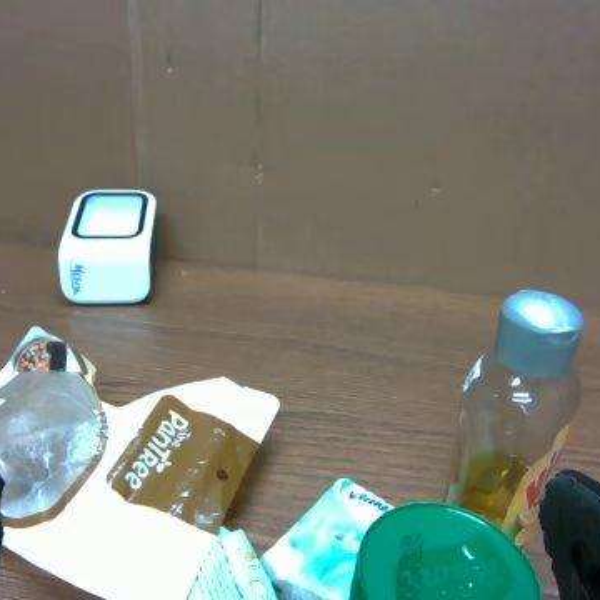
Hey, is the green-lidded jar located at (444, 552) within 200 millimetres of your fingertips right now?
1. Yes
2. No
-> 1. Yes
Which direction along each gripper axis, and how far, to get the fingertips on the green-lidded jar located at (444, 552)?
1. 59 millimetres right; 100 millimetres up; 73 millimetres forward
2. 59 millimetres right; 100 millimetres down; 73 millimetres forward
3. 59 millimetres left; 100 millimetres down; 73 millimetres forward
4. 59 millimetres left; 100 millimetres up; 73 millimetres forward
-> 2. 59 millimetres right; 100 millimetres down; 73 millimetres forward
